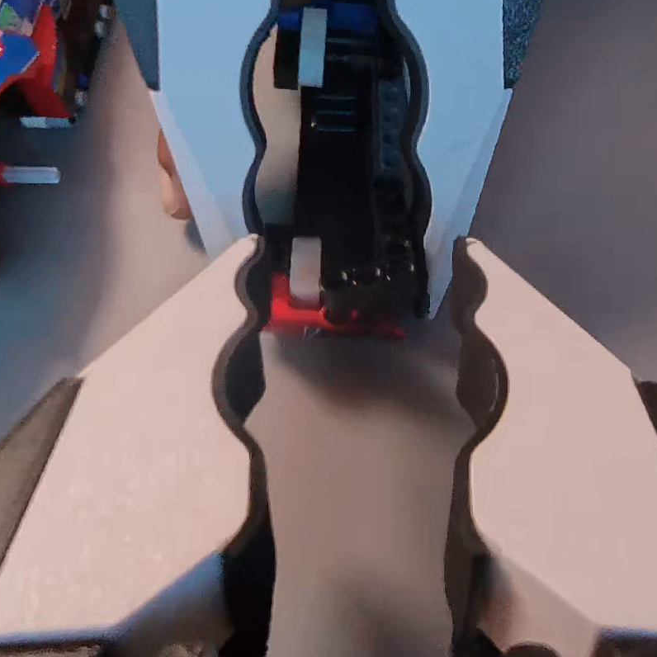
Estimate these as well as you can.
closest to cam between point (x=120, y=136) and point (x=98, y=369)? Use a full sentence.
Comparing how far point (x=120, y=136) and point (x=98, y=369) are from the camera, the nearer is point (x=98, y=369).

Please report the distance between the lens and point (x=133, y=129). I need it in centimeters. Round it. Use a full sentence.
The camera's distance to point (x=133, y=129) comes out to 23 cm.

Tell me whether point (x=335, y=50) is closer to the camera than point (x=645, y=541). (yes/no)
no

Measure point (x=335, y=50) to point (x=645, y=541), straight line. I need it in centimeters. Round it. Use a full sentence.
Going straight from point (x=335, y=50) to point (x=645, y=541) covers 18 cm.

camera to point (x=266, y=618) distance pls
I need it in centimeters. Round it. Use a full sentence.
Relative to the camera, point (x=266, y=618) sits at a depth of 16 cm.

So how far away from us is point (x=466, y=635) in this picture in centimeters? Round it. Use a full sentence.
Point (x=466, y=635) has a depth from the camera of 15 cm.

